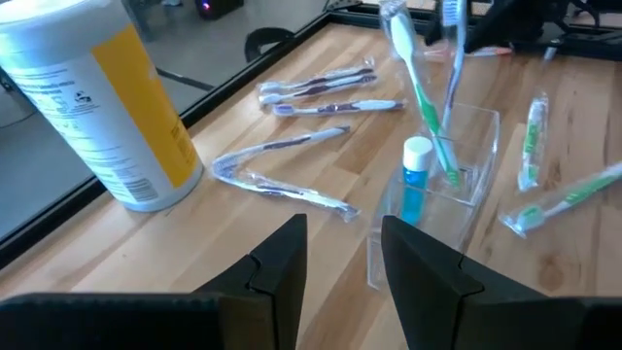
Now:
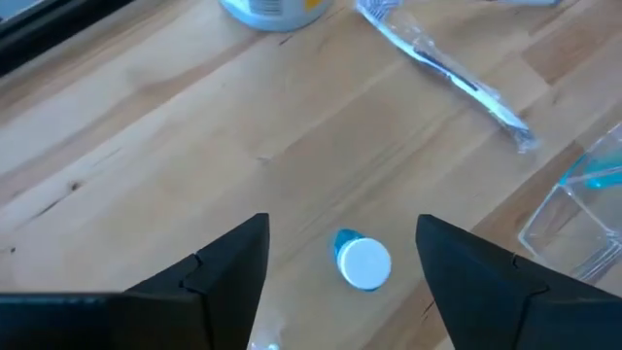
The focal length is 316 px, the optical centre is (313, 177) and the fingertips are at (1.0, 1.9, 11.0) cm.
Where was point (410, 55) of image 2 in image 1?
[255, 190]
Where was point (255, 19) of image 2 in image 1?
[142, 205]
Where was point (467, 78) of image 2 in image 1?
[298, 190]
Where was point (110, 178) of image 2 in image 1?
out of view
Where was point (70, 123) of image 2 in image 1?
out of view
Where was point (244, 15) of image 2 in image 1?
[134, 205]
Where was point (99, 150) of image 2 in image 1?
out of view
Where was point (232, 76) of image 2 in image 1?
[131, 247]
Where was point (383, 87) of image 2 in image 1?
[241, 216]
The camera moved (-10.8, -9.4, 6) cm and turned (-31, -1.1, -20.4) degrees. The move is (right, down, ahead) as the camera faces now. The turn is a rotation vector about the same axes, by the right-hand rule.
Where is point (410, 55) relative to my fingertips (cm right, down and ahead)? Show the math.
In image 1: (255, 190)
Lens distortion: small
Without the rotation = (255, 190) rotated by (31, 1.1, 20.4) degrees = (286, -16)
Parallax in x = 286 - 410 = -124 px
Pixels from centre = 286 - 313 = -27 px
Depth = (focal length * move right - pixels from centre * move ahead) / parallax = (316 * (-10.8) - (-27) * 6) / (-124) = (-3412.8 - (-162)) / (-124) = -3250.8 / (-124) = 26.2 cm
Right of the camera = (x - centre x) * depth / focal length = (410 - 313) * 26.2 / 316 = 8.0 cm
Down from the camera = (y - centre y) * depth / focal length = (55 - 177) * 26.2 / 316 = -10.1 cm
Offset = (right, down, depth) - fingertips = (8.0, -10.1, 26.2) - (1.0, 1.9, 11.0) = (7.0, -12.0, 15.2) cm
Would closing now pinch that exact spot? no
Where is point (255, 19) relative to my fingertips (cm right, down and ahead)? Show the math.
In image 1: (142, 205)
Lens distortion: small
Without the rotation = (142, 205) rotated by (31, 1.1, 20.4) degrees = (157, -47)
Parallax in x = 157 - 255 = -98 px
Pixels from centre = 157 - 313 = -156 px
Depth = (focal length * move right - pixels from centre * move ahead) / parallax = (316 * (-10.8) - (-156) * 6) / (-98) = (-3412.8 - (-936)) / (-98) = -2476.8 / (-98) = 25.3 cm
Right of the camera = (x - centre x) * depth / focal length = (255 - 313) * 25.3 / 316 = -4.6 cm
Down from the camera = (y - centre y) * depth / focal length = (19 - 177) * 25.3 / 316 = -12.7 cm
Offset = (right, down, depth) - fingertips = (-4.6, -12.7, 25.3) - (1.0, 1.9, 11.0) = (-5.6, -14.6, 14.3) cm
Would closing now pinch that exact spot? no
